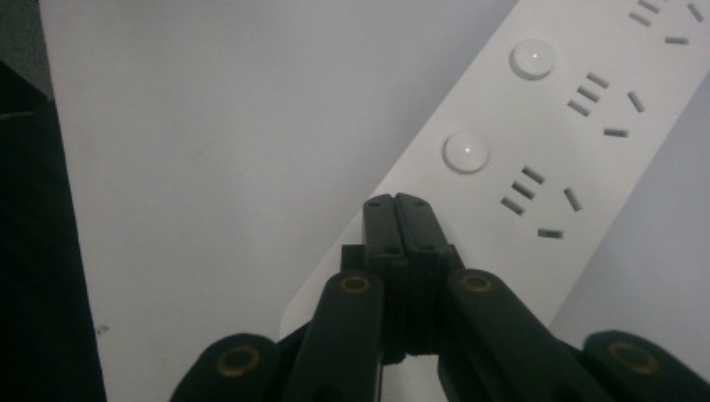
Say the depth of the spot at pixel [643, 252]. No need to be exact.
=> 15 cm
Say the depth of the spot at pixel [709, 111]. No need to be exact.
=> 16 cm
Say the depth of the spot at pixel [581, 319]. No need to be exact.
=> 14 cm
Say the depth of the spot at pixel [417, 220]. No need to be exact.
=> 9 cm
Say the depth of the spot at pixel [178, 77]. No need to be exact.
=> 17 cm
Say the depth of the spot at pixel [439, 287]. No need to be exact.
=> 7 cm
